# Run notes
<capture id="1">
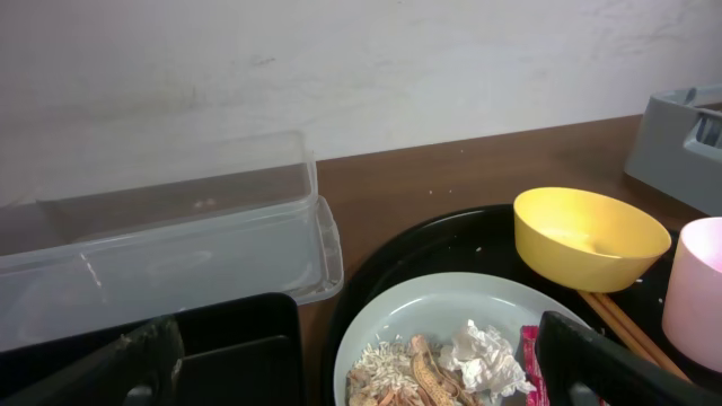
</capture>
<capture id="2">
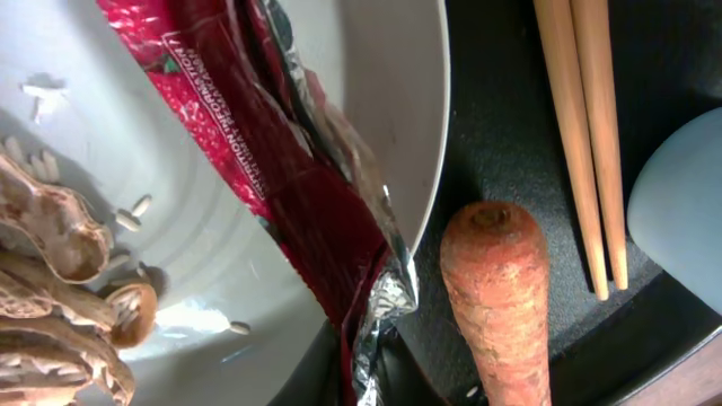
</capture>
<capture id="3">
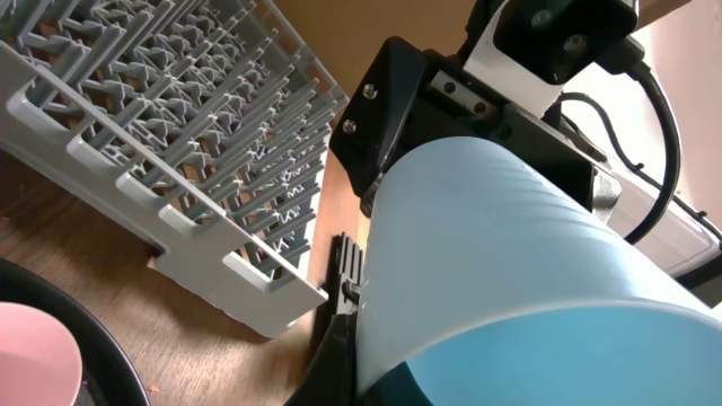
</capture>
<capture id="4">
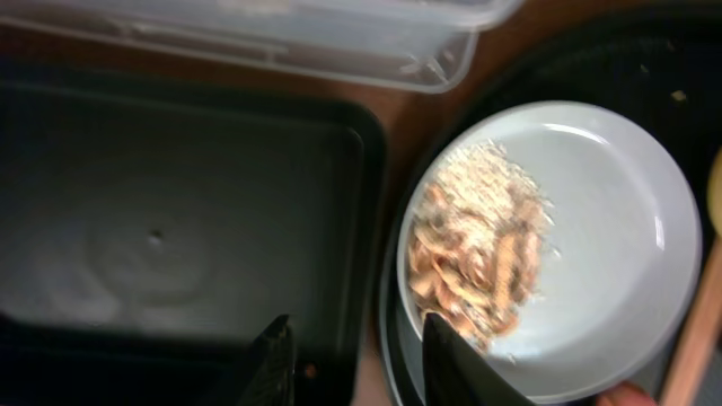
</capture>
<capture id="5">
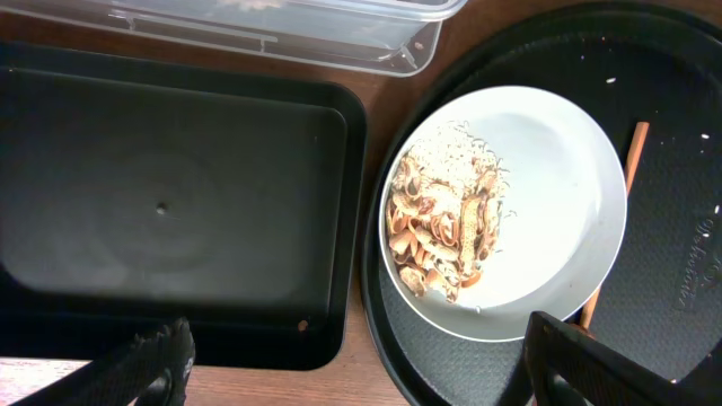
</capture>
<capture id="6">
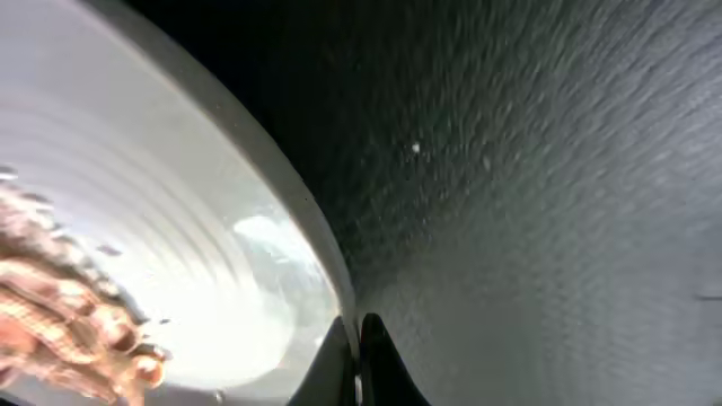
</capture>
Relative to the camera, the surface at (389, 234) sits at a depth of 0.103 meters.
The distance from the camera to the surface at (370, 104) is 0.081 meters.
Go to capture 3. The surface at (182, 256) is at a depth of 0.336 meters.
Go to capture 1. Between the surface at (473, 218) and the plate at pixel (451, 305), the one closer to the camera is the plate at pixel (451, 305).
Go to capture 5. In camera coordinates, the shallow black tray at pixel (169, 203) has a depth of 0.256 meters.
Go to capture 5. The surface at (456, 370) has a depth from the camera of 0.295 meters.
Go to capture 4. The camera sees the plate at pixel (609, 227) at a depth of 0.239 meters.
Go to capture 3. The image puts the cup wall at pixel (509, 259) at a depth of 0.068 meters.
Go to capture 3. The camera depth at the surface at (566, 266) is 0.063 meters.
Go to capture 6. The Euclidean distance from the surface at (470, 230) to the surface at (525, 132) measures 0.030 meters.
